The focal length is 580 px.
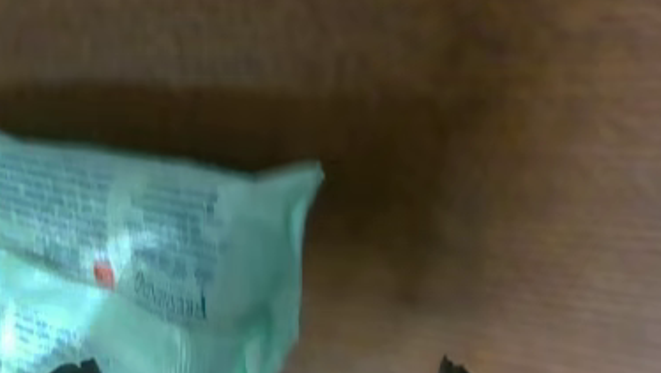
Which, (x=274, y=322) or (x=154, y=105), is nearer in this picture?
(x=274, y=322)

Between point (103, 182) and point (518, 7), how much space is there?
8.2 centimetres

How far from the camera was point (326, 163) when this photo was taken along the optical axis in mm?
116

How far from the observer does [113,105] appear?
13.6 centimetres

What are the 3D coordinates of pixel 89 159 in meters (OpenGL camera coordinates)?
(-0.051, 0.006, -0.117)

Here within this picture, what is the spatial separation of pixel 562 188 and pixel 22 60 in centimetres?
13.5

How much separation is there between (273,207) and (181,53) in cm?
4.6

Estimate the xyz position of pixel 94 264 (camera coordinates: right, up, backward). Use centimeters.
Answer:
(-4.9, -1.6, -11.5)

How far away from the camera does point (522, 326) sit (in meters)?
0.11

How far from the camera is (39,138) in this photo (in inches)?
5.96

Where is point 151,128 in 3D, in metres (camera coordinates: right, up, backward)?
(-0.043, 0.014, -0.133)

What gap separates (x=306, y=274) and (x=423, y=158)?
37 mm

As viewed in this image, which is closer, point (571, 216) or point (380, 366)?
point (571, 216)

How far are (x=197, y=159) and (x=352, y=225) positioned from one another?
4.0 cm

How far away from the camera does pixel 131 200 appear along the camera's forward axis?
108mm

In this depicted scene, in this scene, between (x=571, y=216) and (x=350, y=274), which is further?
(x=350, y=274)

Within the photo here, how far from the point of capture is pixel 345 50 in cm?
10.9

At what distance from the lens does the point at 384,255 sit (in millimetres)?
116

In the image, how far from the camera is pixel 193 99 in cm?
12.6

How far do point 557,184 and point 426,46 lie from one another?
32mm

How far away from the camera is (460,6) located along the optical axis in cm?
9.9
